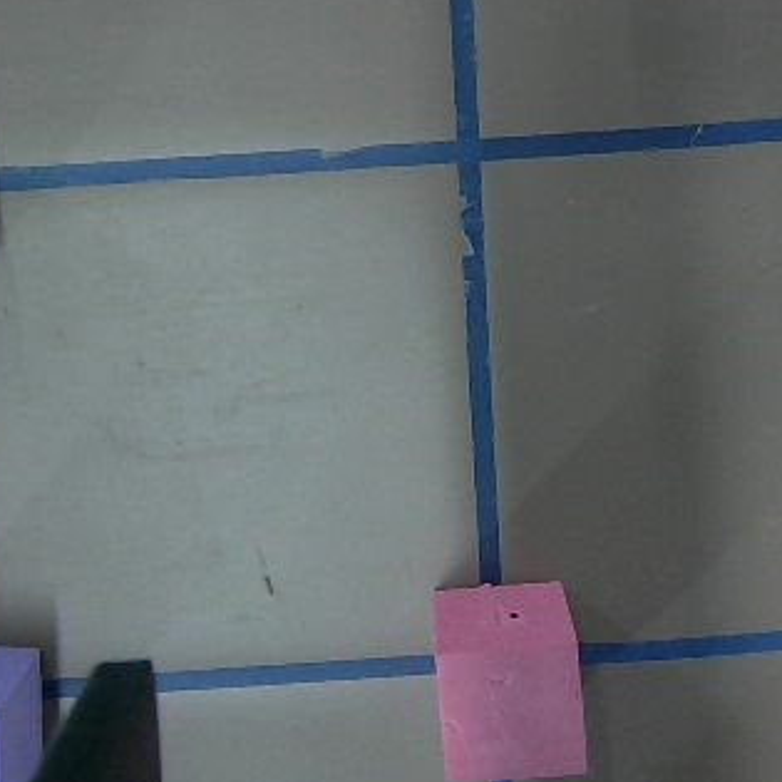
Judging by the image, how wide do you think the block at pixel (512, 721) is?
around 59mm

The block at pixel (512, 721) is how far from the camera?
around 479mm

